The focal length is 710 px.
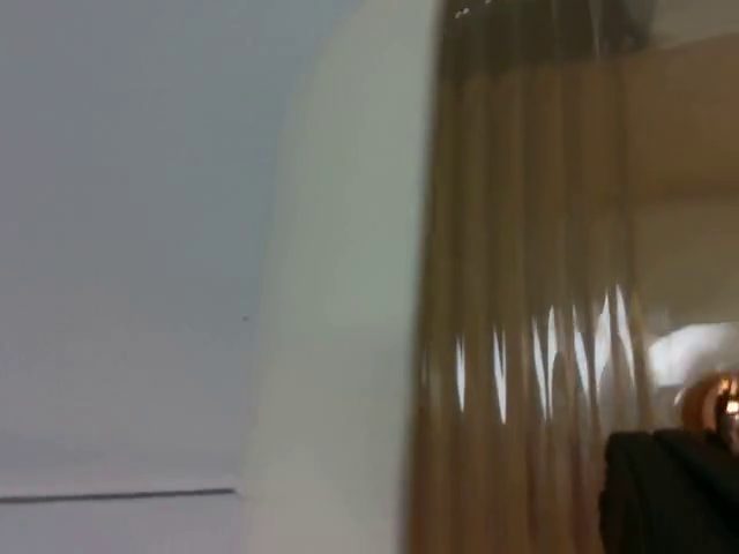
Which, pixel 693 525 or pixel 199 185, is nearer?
pixel 693 525

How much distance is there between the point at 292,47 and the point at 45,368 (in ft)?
0.934

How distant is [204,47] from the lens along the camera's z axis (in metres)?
0.457

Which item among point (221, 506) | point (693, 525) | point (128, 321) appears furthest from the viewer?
point (221, 506)

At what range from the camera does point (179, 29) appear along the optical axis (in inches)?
17.36

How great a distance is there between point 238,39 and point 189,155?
3.62 inches

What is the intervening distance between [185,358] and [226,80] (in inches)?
7.28

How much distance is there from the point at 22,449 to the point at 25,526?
4.1 centimetres

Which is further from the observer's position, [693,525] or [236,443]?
[236,443]

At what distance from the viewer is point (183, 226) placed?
44.5 centimetres

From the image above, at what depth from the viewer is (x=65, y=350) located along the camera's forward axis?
38.5 centimetres

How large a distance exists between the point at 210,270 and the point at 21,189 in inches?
5.06

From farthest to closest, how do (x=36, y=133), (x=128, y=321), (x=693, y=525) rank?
(x=128, y=321)
(x=36, y=133)
(x=693, y=525)

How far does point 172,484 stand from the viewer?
1.446 feet

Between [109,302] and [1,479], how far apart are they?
10.6cm

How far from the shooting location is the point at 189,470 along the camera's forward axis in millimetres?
451

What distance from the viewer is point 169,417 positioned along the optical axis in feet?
1.437

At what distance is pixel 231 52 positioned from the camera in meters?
0.474

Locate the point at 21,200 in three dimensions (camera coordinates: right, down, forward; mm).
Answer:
(-180, -46, 365)

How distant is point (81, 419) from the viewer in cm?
39.3

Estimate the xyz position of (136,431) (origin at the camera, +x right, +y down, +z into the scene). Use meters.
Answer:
(-0.140, 0.083, 0.420)

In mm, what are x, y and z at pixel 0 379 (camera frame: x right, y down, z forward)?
(-187, 45, 359)

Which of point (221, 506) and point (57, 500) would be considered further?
point (221, 506)
